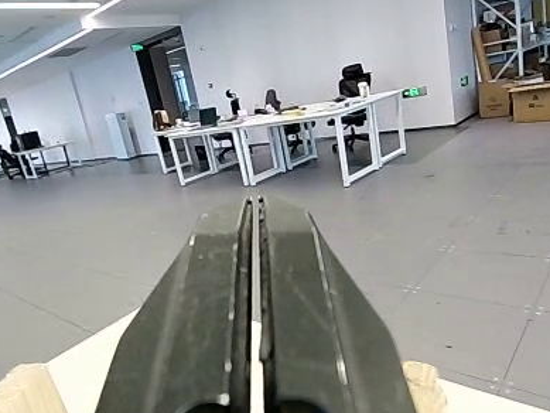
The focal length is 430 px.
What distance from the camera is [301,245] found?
7.2 centimetres

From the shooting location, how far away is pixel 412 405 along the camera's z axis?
59mm

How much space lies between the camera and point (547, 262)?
1971mm

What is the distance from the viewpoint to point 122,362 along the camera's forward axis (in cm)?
6.2

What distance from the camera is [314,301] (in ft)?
0.21
